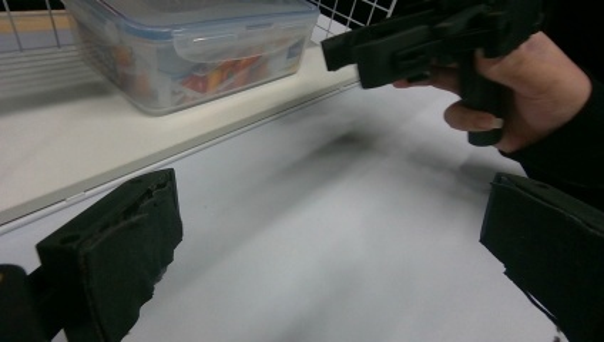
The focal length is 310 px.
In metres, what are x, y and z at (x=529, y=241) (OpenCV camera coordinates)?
(0.053, 0.016, 0.072)

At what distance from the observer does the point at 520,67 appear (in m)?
0.200

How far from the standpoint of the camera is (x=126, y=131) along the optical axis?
0.213 m

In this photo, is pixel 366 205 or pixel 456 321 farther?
pixel 366 205

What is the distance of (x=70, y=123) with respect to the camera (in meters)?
0.205

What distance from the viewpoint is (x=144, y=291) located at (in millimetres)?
69

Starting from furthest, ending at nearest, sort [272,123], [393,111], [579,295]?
[393,111], [272,123], [579,295]

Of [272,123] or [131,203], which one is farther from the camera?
[272,123]

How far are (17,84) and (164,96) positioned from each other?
104 millimetres

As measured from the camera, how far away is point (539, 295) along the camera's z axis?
2.76 inches

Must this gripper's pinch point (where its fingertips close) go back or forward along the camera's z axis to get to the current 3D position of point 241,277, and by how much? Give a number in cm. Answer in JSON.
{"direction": "forward", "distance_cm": 6.0}

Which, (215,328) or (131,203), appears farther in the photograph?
(215,328)

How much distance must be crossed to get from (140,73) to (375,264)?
0.666 ft

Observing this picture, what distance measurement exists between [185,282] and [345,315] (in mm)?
89

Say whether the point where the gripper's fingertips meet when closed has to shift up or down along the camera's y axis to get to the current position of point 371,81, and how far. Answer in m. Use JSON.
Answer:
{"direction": "up", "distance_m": 0.056}

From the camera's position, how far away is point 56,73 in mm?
240

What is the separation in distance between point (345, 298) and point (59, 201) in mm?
172

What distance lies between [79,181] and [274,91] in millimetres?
183

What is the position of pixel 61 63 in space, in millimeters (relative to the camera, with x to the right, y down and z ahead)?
(-196, -88, 250)

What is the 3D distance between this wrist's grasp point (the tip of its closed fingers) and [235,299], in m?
0.090

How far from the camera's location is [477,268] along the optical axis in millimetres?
221

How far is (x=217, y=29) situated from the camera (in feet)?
0.711

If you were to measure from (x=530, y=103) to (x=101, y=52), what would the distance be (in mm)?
314

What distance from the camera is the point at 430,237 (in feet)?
0.763

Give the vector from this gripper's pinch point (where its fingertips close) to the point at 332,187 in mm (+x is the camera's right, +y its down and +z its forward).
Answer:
(15, 5, 133)

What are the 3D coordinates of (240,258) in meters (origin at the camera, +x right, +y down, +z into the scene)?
(-0.036, 0.051, 0.181)

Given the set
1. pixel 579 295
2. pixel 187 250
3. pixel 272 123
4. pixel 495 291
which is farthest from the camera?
pixel 272 123
